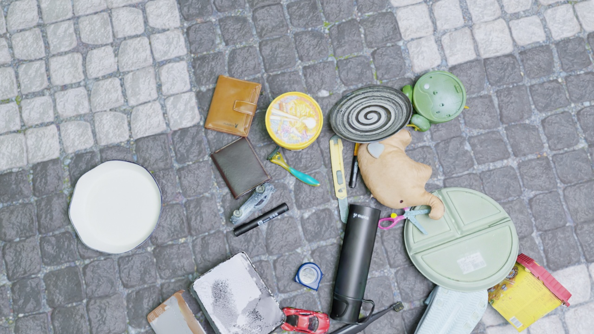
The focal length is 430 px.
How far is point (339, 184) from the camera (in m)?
0.949
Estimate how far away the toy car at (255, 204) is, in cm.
93.3
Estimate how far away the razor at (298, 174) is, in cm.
95.4
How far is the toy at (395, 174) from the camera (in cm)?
91.1
